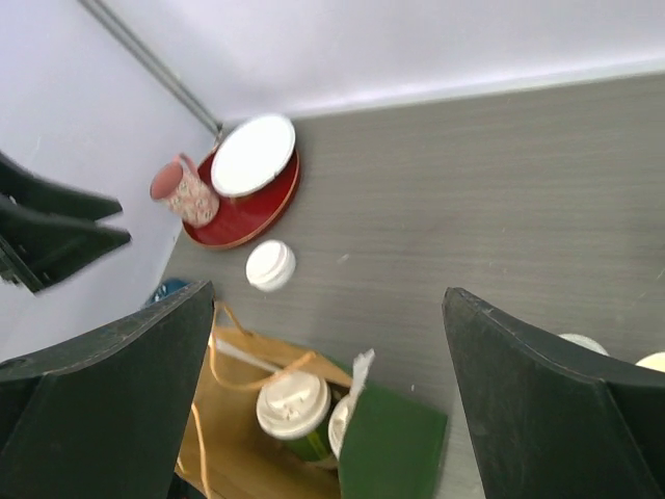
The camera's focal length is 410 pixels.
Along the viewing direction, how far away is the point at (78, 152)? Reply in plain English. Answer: The camera is 30.5 inches from the point at (78, 152).
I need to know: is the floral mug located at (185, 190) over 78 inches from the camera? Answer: no
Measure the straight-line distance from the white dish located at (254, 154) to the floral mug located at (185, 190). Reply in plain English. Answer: I'd say 6.5 inches.
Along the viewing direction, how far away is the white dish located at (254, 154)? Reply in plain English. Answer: The depth is 34.0 inches.
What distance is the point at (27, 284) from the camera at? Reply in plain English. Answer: I'd say 12.8 inches.
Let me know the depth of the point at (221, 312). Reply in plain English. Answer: I'd estimate 29.7 inches.
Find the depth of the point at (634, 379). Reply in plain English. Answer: It's 2.6 inches away.
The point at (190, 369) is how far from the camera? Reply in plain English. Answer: Somewhere near 5.1 inches.
